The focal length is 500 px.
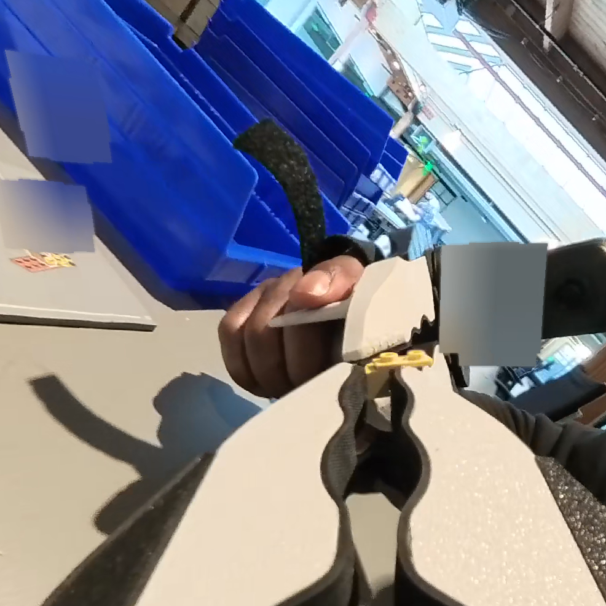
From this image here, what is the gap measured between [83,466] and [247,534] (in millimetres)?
153

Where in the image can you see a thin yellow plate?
(400,362)

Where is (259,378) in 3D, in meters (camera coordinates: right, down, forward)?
(-0.020, 0.040, 0.243)

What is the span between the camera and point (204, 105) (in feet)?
1.92

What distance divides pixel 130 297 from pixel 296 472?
0.841 ft

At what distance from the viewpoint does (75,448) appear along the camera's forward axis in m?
0.21

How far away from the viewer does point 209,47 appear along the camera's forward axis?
789mm

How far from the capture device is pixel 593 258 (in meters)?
0.22

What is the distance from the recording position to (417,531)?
70 millimetres

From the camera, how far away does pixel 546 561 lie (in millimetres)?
62

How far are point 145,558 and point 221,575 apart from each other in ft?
0.04

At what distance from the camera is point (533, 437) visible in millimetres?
410

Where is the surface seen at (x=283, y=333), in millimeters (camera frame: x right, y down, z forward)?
(-8, 17, 233)

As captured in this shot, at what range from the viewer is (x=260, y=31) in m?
0.77
